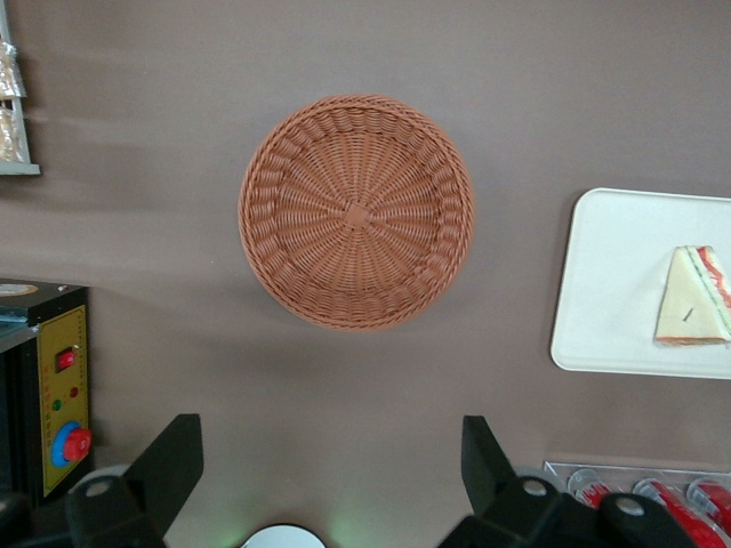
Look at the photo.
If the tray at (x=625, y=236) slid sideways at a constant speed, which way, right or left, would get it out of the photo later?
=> left
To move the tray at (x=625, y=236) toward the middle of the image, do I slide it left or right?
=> left
